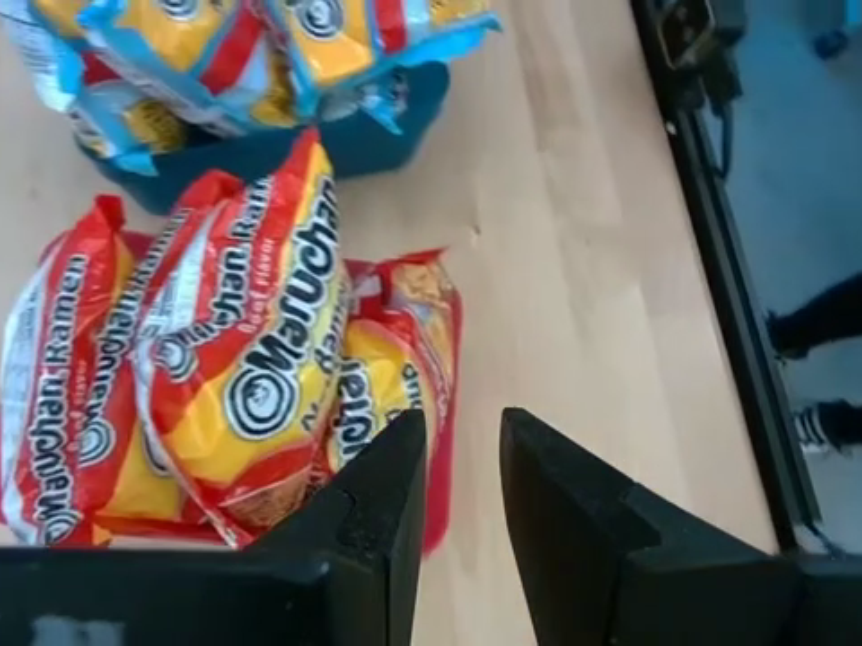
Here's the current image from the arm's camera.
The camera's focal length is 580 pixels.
For the yellow Maruchan packet @ column 239, row 361, what's the left/right correction for the gripper? Reply in plain English. -> 2.3 in to the left, roughly.
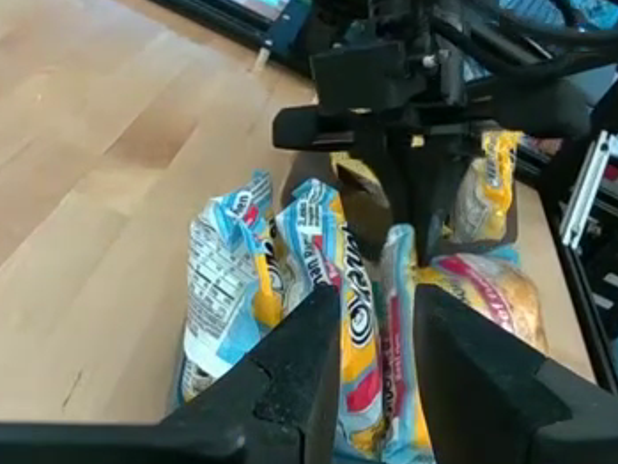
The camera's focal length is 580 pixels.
For the yellow Maruchan packet @ column 482, row 280, what's the left/right correction for the gripper? Reply in plain English. -> 2.9 in to the right, roughly.
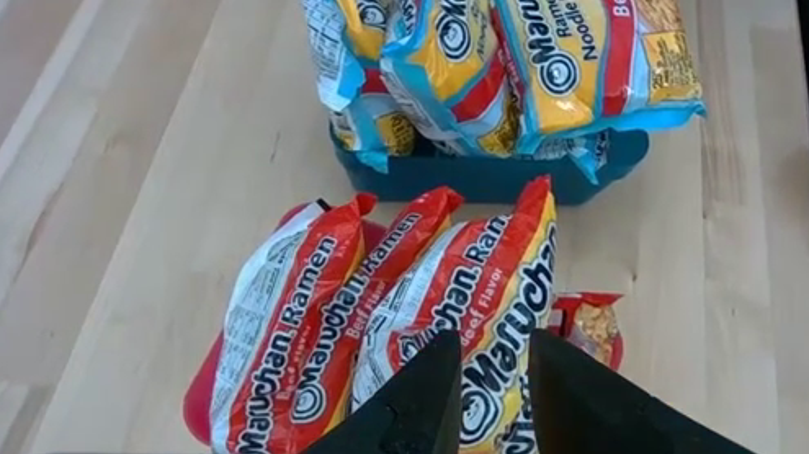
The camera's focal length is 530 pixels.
For the yellow Maruchan packet @ column 589, row 20, what's the left/right correction for the gripper? Reply in plain English. -> 2.6 in to the right, roughly.
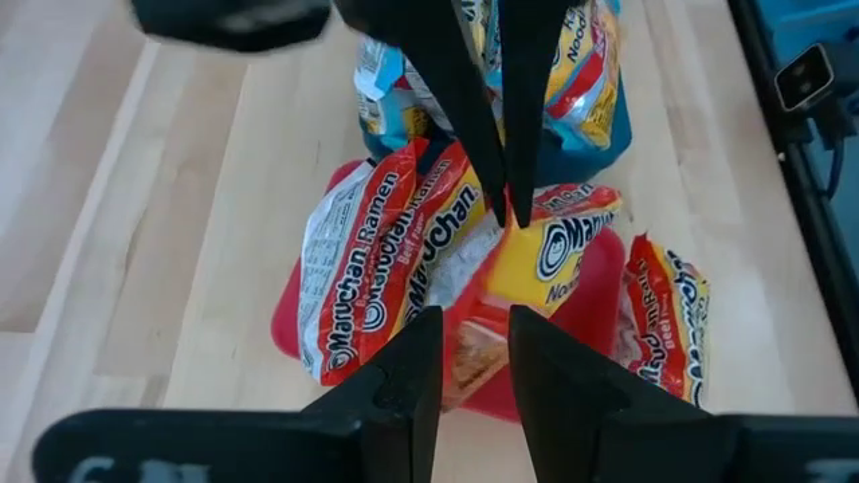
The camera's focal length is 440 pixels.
For the yellow Maruchan packet @ column 512, row 266, what's the left/right correction for the gripper? Reply in plain English. -> 0.9 in to the right, roughly.
